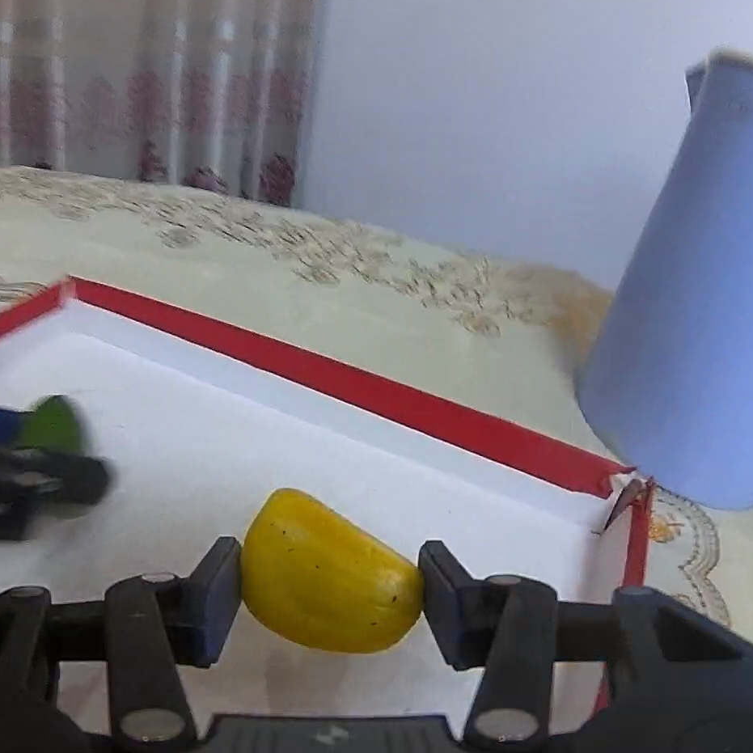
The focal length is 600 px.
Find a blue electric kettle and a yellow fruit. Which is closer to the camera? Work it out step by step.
Blue electric kettle: pixel (713, 372), depth: about 25.8 cm
Yellow fruit: pixel (318, 580), depth: about 12.3 cm
Depths: 12.3 < 25.8
Closer to the camera: yellow fruit
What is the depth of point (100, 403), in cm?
28.2
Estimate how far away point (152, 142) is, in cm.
108.0
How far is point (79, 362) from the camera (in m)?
0.31
